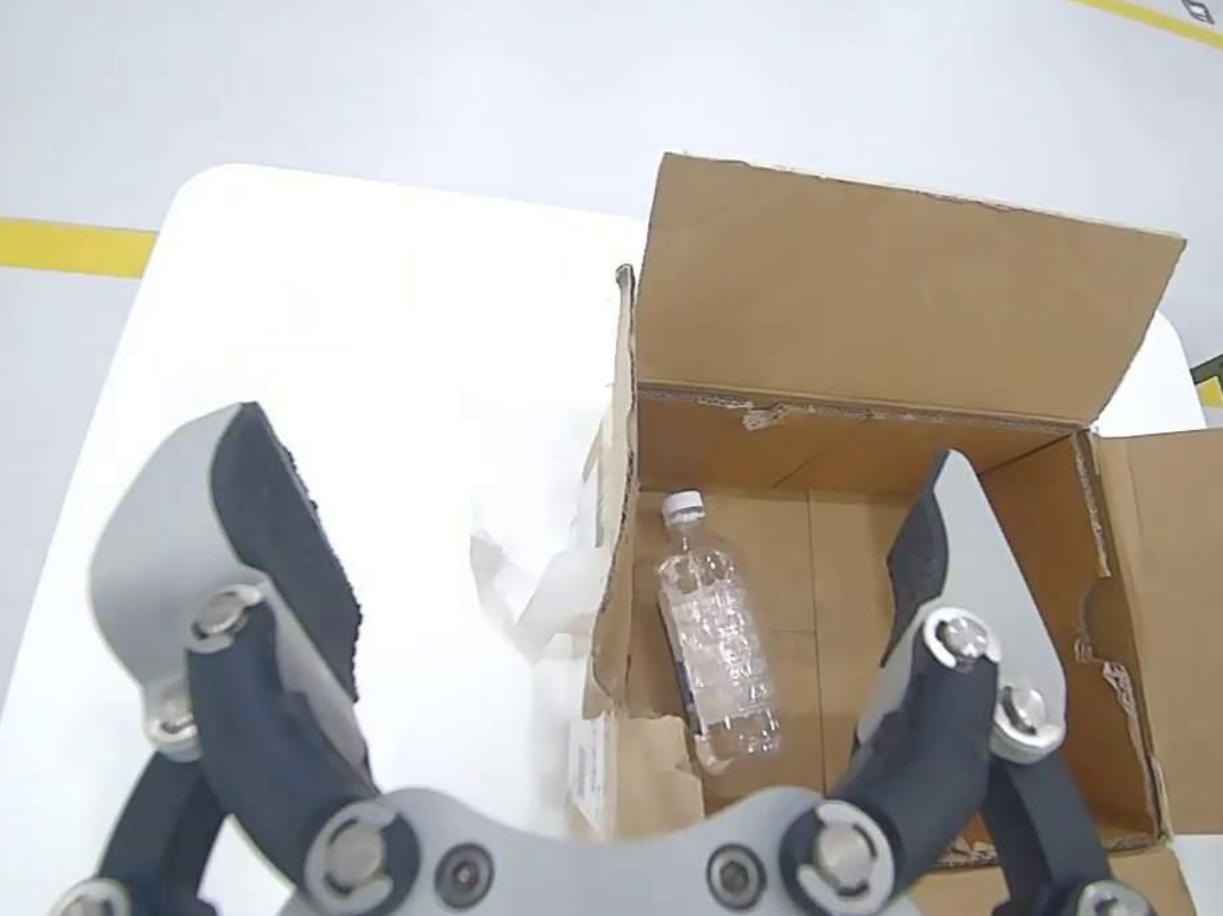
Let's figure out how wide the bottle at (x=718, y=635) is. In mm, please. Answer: About 62 millimeters across.
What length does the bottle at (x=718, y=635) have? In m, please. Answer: Somewhere around 0.175 meters.
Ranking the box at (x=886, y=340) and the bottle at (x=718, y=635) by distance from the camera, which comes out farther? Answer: the bottle
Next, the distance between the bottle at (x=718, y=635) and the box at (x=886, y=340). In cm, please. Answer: Straight line: 21.2 centimeters.
